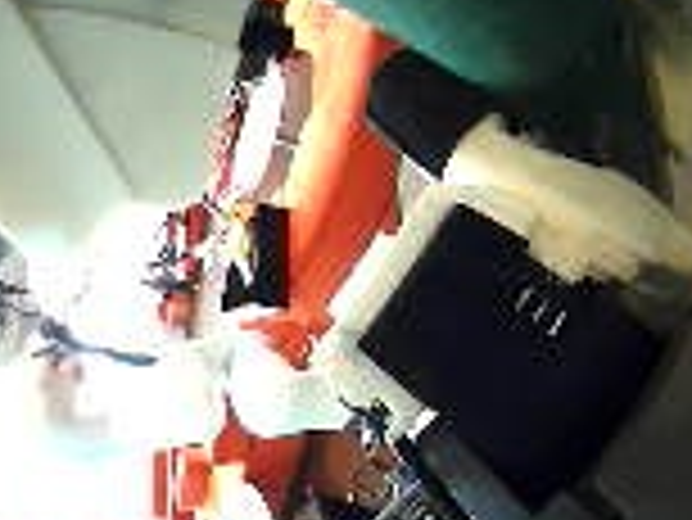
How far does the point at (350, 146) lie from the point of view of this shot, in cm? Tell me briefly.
The point at (350, 146) is at a depth of 105.2 centimetres.

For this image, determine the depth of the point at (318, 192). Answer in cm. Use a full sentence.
The z-distance from the camera to the point at (318, 192) is 113.0 centimetres.

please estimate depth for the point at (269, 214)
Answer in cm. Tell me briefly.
The point at (269, 214) is at a depth of 121.4 centimetres.

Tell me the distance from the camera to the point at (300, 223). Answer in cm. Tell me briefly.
The point at (300, 223) is at a depth of 119.9 centimetres.

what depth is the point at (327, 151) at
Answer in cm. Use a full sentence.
The z-distance from the camera to the point at (327, 151) is 111.6 centimetres.

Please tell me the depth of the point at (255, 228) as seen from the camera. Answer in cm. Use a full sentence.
In camera coordinates, the point at (255, 228) has a depth of 116.1 centimetres.

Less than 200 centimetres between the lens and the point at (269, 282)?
yes

